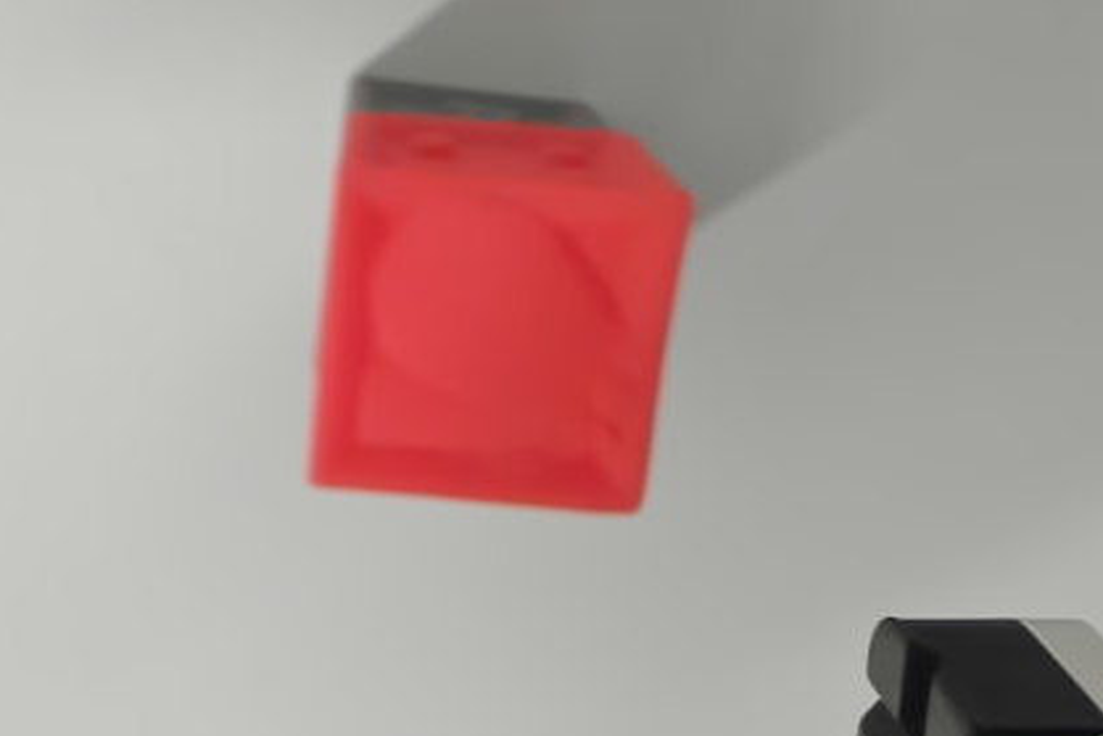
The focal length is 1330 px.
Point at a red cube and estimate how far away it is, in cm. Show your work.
Position in the image: (510, 236)
Opposite edges: (332, 280), (668, 317)
Span in pixels = sqrt((668 - 332)^2 + (317 - 280)^2) = 338 px
Actual span ≈ 5.2 cm
Distance from the camera = focal length * actual span / span in pixels = 1330 * 5.2 / 338 = 20.5 cm
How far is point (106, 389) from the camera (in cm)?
32.3
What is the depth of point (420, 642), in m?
0.34
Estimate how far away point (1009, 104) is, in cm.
30.2
